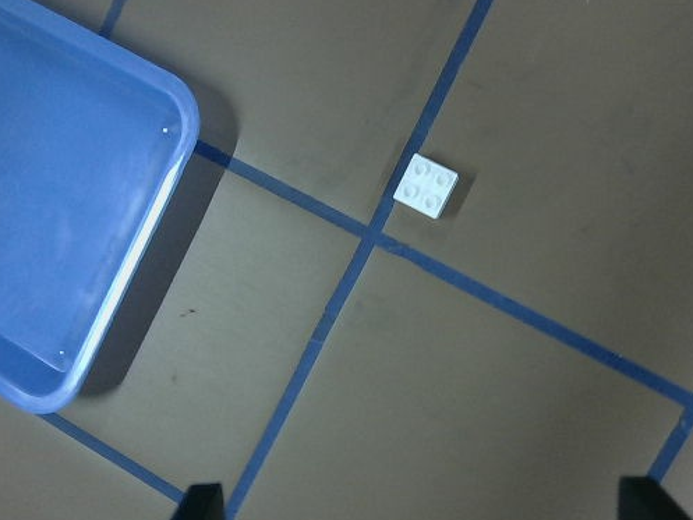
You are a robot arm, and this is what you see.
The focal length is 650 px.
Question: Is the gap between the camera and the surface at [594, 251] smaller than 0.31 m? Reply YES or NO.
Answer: NO

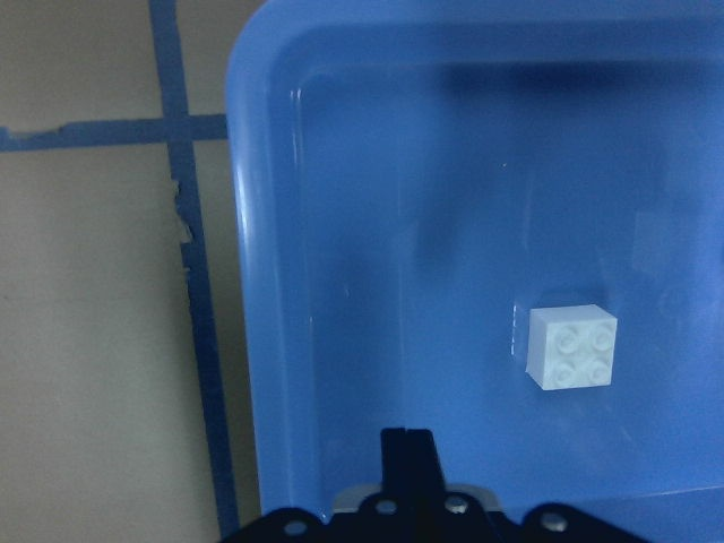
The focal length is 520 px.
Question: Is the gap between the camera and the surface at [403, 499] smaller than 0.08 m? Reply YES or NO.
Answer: NO

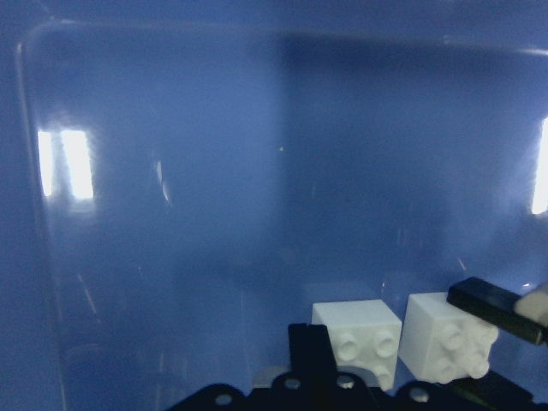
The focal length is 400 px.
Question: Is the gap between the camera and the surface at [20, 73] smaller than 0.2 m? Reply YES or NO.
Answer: YES

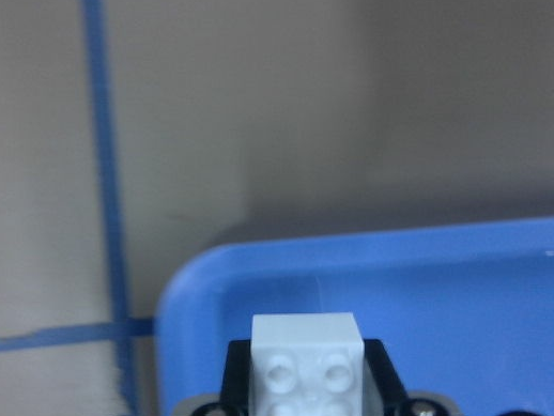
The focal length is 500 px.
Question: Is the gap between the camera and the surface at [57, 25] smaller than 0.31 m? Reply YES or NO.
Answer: YES

